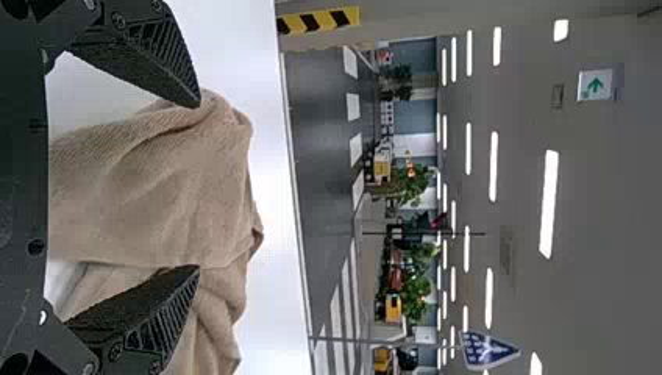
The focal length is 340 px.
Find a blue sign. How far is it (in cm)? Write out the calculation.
Pixel: (487, 352)
Opposite edges: (464, 353), (509, 344)
Span in the image = sqrt((509 - 464)^2 + (353 - 344)^2) = 46 px
Real span: about 43.2 cm
Depth = focal length * real span / span in the image = 340 * 43.2 / 46 = 319.3 cm
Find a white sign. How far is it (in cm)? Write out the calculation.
Pixel: (597, 80)
Opposite edges: (595, 71), (595, 99)
Span in the image = 99 - 71 = 28 px
Real span: about 21.3 cm
Depth = focal length * real span / span in the image = 340 * 21.3 / 28 = 258.6 cm
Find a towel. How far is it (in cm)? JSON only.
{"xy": [152, 205], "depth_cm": 27.5}
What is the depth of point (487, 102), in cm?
652.3
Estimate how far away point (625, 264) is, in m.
2.580
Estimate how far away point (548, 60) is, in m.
3.800
